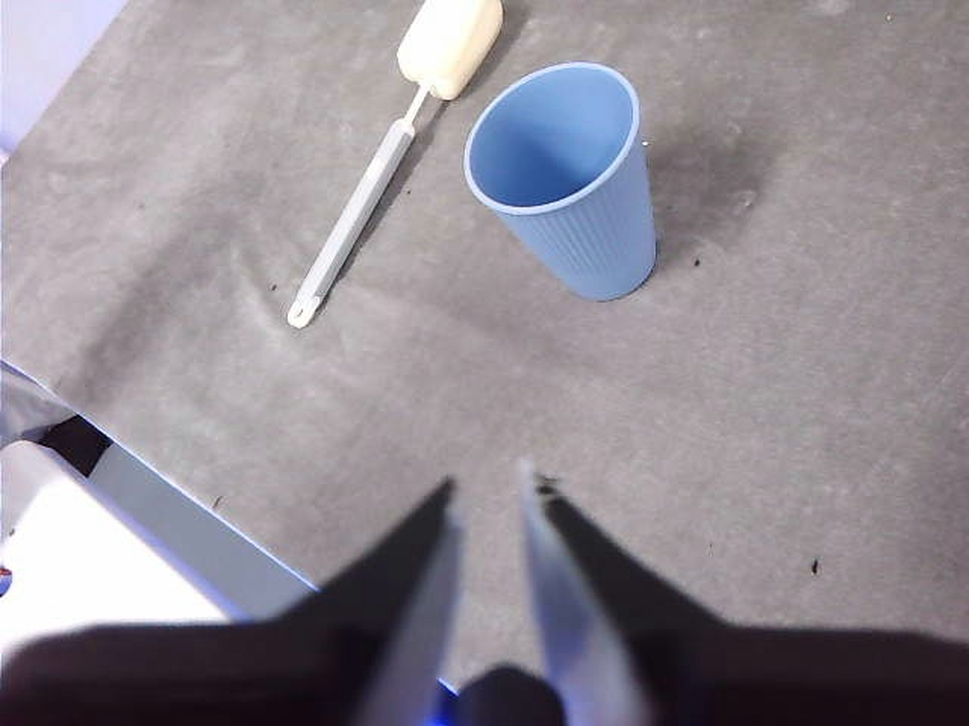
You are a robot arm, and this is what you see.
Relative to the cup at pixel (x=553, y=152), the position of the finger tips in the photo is lower.
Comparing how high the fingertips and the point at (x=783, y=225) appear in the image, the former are lower.
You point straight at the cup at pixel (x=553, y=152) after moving 3 centimeters right and 5 centimeters up.
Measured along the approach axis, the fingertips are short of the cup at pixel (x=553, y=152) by 26 centimeters.
